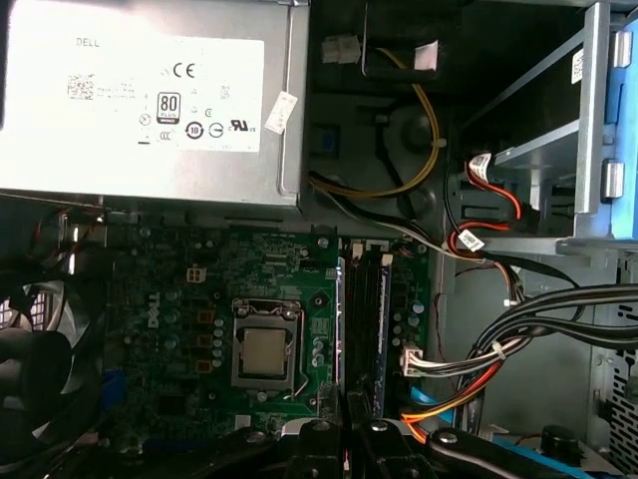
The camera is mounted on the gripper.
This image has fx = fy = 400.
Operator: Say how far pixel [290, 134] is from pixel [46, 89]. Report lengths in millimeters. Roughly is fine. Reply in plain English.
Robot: Measured point to point, pixel [290, 134] and pixel [46, 89] are 94 mm apart.
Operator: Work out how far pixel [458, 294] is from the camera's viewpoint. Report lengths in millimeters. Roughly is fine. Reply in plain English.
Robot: Pixel [458, 294] appears at a camera distance of 306 mm.
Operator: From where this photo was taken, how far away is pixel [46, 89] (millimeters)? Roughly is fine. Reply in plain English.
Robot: Seen from the camera, pixel [46, 89] lies at a depth of 148 mm.
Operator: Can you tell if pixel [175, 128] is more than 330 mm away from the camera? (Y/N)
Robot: N
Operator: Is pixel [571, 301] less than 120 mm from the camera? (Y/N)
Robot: N
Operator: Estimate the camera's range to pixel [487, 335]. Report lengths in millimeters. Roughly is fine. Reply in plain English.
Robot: Pixel [487, 335] sits 247 mm from the camera.
